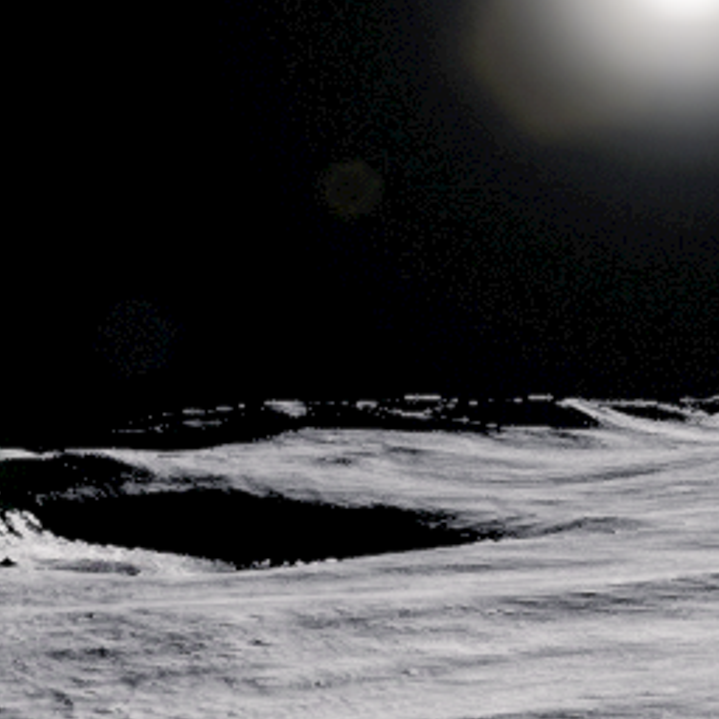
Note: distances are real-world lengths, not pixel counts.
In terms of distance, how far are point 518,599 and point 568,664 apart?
20.0 metres

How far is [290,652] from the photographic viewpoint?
144ft

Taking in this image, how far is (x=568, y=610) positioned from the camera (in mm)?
50900

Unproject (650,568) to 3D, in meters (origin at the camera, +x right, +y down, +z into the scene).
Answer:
(23.94, 17.46, 83.13)

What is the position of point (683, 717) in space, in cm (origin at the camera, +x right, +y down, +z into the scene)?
(734, 828, 2337)

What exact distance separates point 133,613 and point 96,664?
45.4 ft

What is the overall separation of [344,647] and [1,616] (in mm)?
25829

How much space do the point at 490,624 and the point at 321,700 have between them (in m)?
17.5

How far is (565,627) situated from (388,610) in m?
11.4

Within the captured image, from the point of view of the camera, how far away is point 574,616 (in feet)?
162

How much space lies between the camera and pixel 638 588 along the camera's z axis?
56368 mm

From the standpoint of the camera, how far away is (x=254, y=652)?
44.4 meters

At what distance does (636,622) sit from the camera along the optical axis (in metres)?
46.8

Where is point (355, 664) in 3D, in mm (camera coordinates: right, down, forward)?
(-597, 12734, 40084)

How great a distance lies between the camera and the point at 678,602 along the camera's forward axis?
51.1 m

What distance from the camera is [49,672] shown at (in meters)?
41.8

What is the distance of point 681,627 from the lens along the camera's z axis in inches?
1726

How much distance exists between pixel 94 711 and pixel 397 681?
11.3 metres
